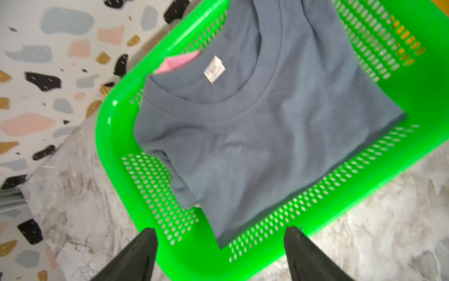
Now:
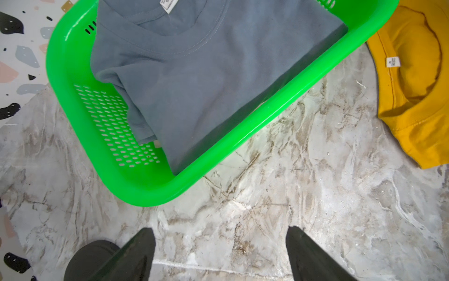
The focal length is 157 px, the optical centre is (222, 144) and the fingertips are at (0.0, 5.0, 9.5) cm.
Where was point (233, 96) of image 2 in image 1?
[284, 182]
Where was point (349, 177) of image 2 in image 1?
[389, 245]
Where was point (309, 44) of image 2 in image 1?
[364, 132]
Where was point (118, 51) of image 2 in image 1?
[161, 123]
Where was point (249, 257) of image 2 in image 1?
out of view
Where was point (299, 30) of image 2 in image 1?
[353, 112]
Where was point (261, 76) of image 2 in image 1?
[313, 163]
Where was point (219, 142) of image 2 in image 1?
[275, 238]
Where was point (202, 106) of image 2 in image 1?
[247, 181]
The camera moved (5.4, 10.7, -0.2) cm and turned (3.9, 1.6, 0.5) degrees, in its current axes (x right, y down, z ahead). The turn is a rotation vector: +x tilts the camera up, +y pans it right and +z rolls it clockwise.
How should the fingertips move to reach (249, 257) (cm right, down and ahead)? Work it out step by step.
In image 1: out of view, so can't triangulate
Depth ≈ 23.1 cm
Right of the camera ≈ 4.0 cm
Down from the camera ≈ 15.5 cm
From the fingertips = (right, down, depth) - fingertips = (4.0, 15.5, 23.1) - (0.0, 5.0, 9.5) = (4.0, 10.5, 13.6) cm
Between the fingers? no
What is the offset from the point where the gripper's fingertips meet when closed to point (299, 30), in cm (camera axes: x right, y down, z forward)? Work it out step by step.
In image 1: (353, 112)
Lens distortion: small
Corrected for the turn = (353, 112) rotated by (-3.9, -1.6, -0.5) degrees = (344, 122)
Disparity in y = 122 - 30 = 92 px
Pixels from centre = 122 - 144 = -22 px
Depth = (focal length · move down - pixels from centre · move ahead) / disparity = (157 · 10.7 - (-22) · (-0.2)) / 92 = (1679.9 - 4.4) / 92 = 1675.5 / 92 = 18.2 cm
Right of the camera ≈ 9.0 cm
Down from the camera ≈ -12.4 cm
From the fingertips = (right, down, depth) - fingertips = (9.0, -12.4, 18.2) - (0.0, 5.0, 9.5) = (9.0, -17.4, 8.7) cm
Between the fingers? no
